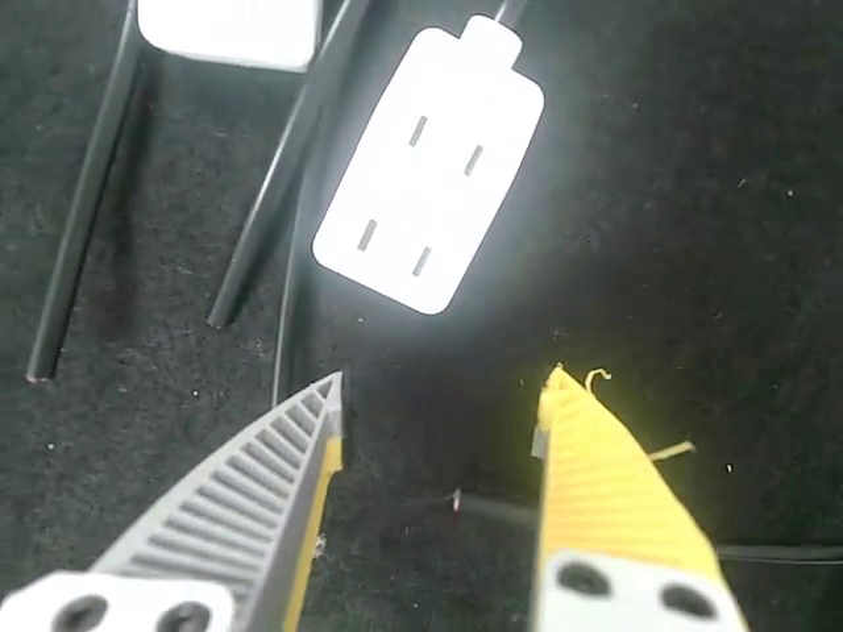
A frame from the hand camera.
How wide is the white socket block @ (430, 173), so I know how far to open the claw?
about 29 millimeters

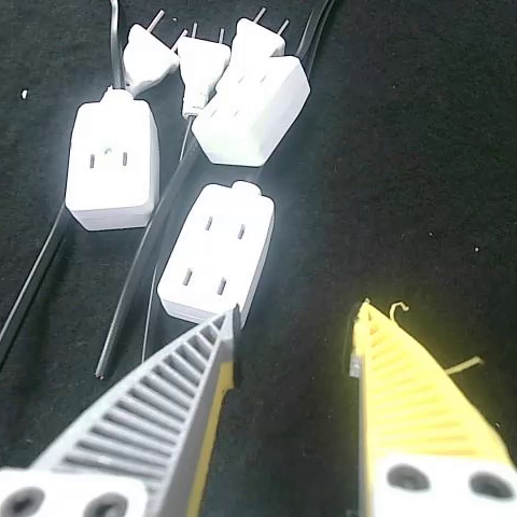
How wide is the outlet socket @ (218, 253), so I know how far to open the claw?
about 30 millimeters

